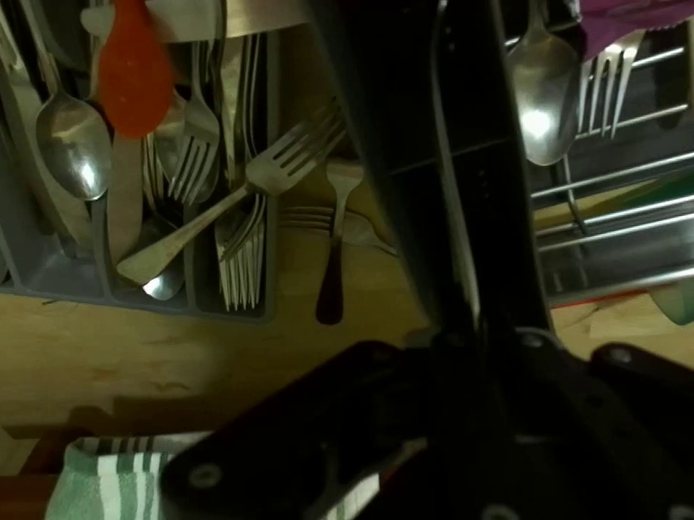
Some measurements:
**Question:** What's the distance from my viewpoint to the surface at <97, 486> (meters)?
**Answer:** Roughly 0.372 m

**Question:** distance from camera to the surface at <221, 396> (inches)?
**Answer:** Roughly 21.1 in

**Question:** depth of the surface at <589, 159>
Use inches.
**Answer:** Roughly 11.9 in

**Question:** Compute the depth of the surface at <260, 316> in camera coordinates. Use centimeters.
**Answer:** Roughly 40.1 cm

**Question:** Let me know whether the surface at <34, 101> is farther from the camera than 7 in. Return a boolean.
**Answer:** True

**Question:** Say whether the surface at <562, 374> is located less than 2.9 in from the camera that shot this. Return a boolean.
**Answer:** False

